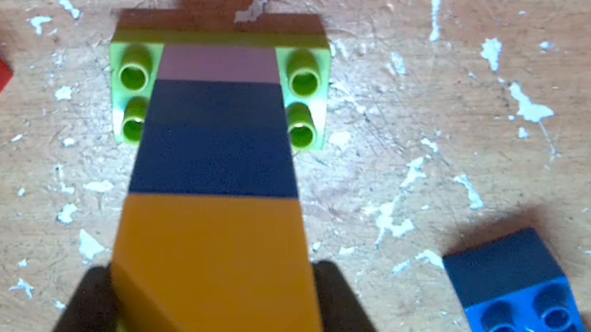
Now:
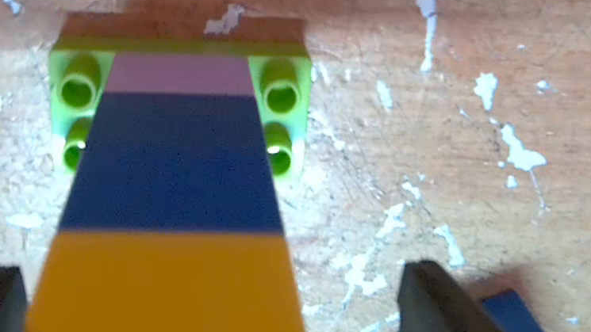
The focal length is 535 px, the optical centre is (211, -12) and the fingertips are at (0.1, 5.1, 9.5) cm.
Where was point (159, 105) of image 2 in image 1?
[199, 93]
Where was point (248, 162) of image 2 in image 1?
[272, 139]
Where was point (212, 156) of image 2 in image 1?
[243, 135]
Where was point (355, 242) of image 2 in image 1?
[382, 192]
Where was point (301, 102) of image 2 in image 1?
[322, 83]
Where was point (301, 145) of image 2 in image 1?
[323, 117]
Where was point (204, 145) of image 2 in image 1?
[236, 126]
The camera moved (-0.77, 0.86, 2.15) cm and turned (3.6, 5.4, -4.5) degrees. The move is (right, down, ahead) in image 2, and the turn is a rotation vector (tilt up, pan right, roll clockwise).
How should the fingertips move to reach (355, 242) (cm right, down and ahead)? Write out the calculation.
In image 1: (382, 192)
Lens distortion: small
With the camera's turn undone = (382, 192) rotated by (-3.6, -5.4, 4.5) degrees = (314, 237)
Shift in x = 314 - 355 = -41 px
Pixels from centre = 314 - 211 = 103 px
Depth = (focal length × move right - pixels from centre × move ahead) / shift = (535 × (-0.77) - 103 × 2.15) / (-41) = (-411.95 - 221.45) / (-41) = -633.4 / (-41) = 15.4 cm
Right of the camera ≈ 4.2 cm
Down from the camera ≈ 6.9 cm
Offset = (right, down, depth) - fingertips = (4.2, 6.9, 15.4) - (0.1, 5.1, 9.5) = (4.1, 1.8, 5.9) cm
Is that point where the fingertips would close? no
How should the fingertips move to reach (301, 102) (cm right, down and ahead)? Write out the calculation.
In image 1: (322, 83)
Lens distortion: small
With the camera's turn undone = (322, 83) rotated by (-3.6, -5.4, 4.5) degrees = (262, 123)
Shift in x = 262 - 301 = -39 px
Pixels from centre = 262 - 211 = 51 px
Depth = (focal length × move right - pixels from centre × move ahead) / shift = (535 × (-0.77) - 51 × 2.15) / (-39) = (-411.95 - 109.65) / (-39) = -521.6 / (-39) = 13.4 cm
Right of the camera ≈ 2.3 cm
Down from the camera ≈ 2.7 cm
Offset = (right, down, depth) - fingertips = (2.3, 2.7, 13.4) - (0.1, 5.1, 9.5) = (2.2, -2.4, 3.9) cm
Is that point where the fingertips would close? no
